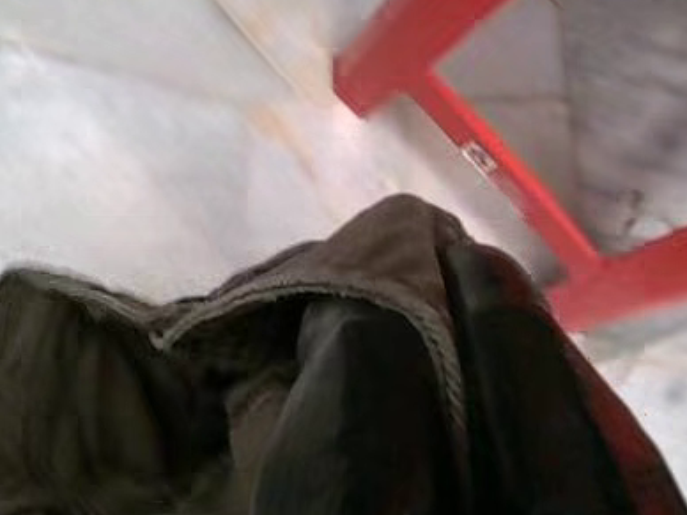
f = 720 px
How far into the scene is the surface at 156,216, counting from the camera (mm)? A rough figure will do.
628 mm.
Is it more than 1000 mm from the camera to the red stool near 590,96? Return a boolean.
False
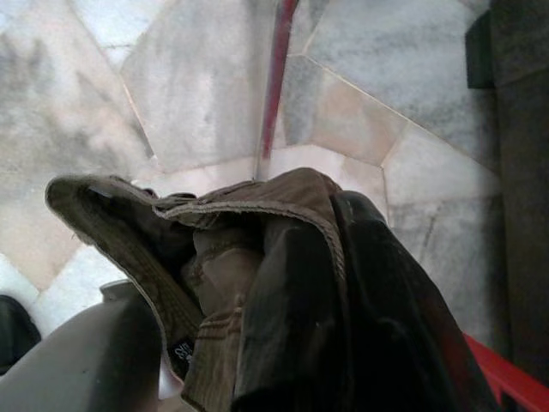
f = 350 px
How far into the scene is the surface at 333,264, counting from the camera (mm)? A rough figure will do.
63 mm.
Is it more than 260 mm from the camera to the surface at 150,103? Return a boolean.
True
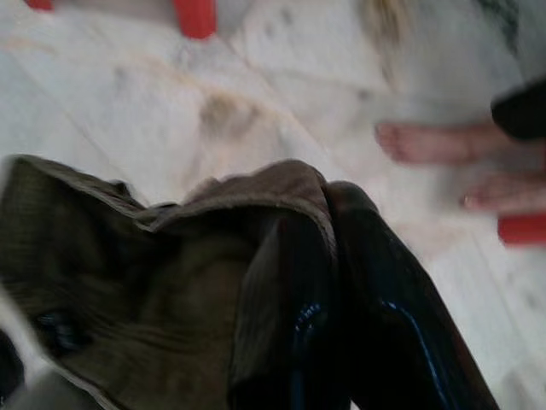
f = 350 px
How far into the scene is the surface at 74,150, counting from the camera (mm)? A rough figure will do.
617 mm.
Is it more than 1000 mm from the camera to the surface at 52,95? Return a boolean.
False
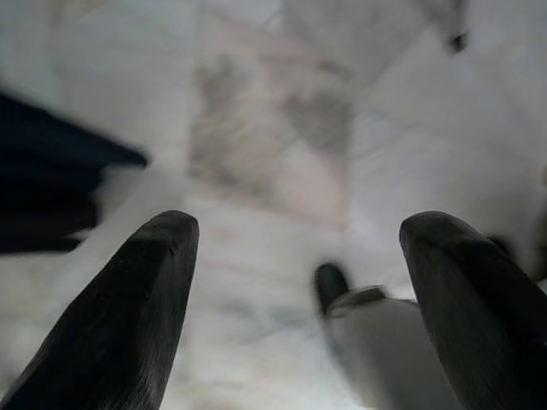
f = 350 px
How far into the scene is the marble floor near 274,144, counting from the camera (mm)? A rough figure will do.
660 mm.
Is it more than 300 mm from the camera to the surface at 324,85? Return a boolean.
True
